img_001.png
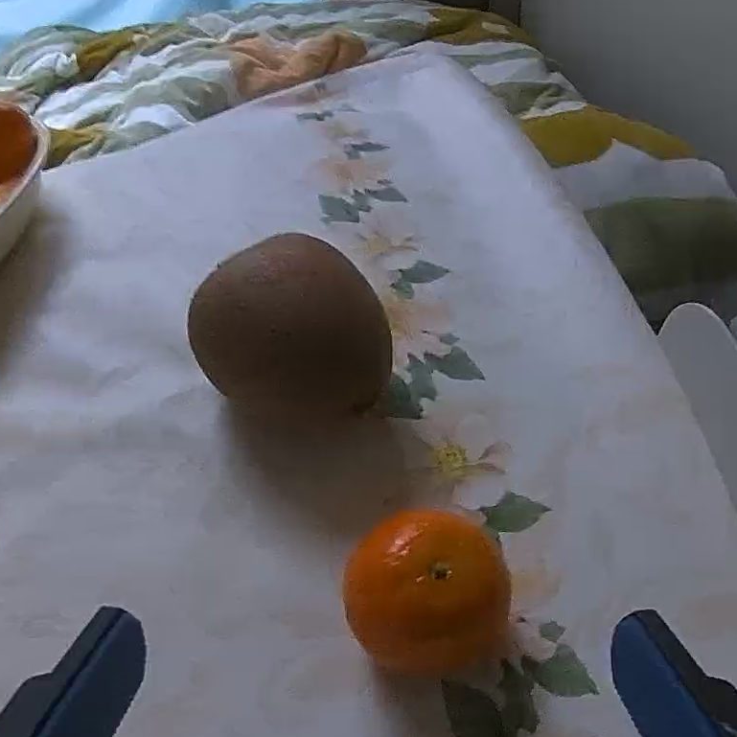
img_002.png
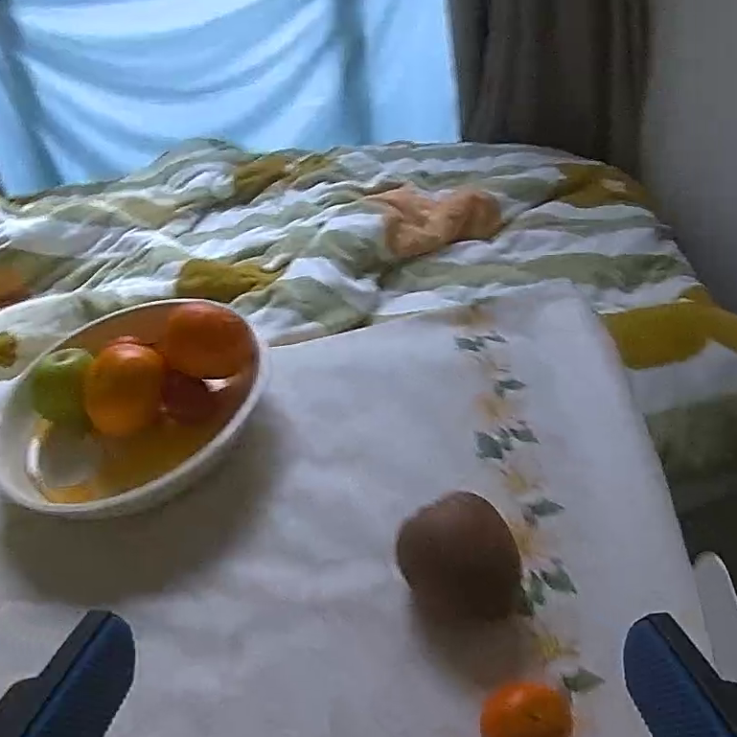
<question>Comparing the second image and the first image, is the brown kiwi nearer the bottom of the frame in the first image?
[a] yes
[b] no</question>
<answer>b</answer>
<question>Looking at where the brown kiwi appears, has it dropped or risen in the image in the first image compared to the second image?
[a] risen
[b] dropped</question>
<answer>a</answer>
